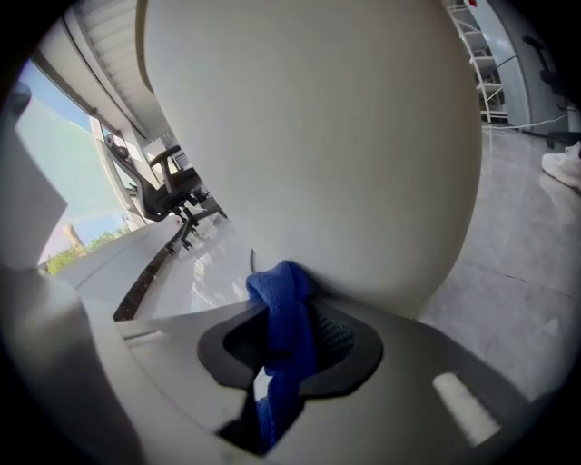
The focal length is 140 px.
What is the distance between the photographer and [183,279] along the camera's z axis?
0.452 meters

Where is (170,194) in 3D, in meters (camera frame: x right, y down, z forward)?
(-0.805, -0.225, 0.708)

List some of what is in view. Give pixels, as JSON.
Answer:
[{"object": "blue cloth", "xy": [283, 305]}]

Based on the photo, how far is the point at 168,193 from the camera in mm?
706

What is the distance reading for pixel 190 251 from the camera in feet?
2.440

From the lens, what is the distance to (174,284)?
17.73 inches

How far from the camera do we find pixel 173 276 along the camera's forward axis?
0.522 meters

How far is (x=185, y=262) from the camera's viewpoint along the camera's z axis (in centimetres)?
59.7

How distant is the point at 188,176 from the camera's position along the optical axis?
2.584 feet

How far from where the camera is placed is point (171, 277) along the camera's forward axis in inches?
20.88
